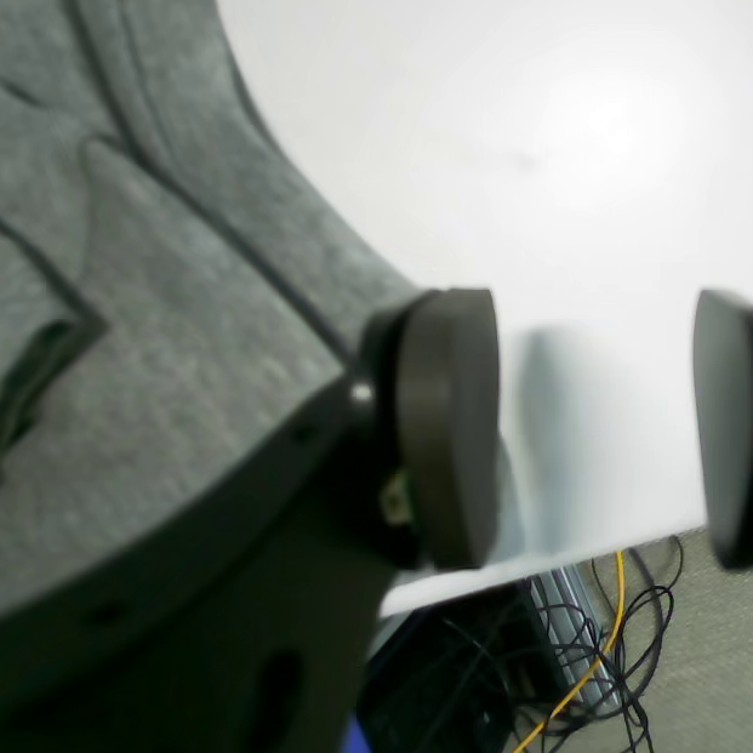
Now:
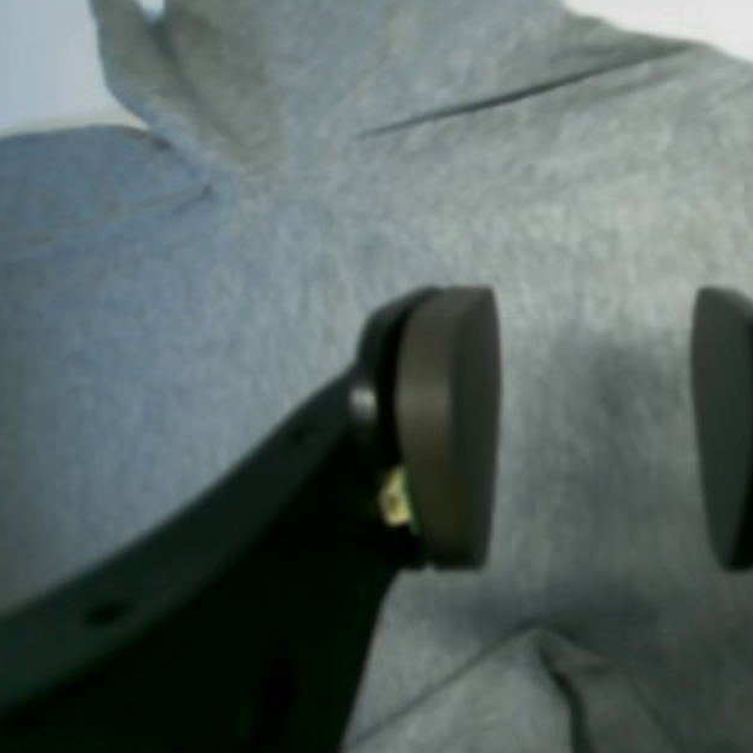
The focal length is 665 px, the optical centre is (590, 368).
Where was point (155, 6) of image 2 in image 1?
out of view
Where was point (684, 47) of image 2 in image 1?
out of view
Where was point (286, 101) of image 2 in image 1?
out of view
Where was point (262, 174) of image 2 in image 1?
out of view
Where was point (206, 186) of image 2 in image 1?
out of view
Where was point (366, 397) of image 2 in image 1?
on the gripper
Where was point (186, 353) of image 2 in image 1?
out of view
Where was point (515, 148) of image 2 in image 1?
out of view
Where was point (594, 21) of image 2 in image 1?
out of view
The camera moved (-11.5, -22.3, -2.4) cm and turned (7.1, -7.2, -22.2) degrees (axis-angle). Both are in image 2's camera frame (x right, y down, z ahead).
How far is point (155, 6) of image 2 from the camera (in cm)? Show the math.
Same point in image 1: out of view, so can't triangulate
Depth ≈ 29.6 cm
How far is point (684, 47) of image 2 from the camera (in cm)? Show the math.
Same point in image 1: out of view, so can't triangulate
Depth ≈ 21.4 cm
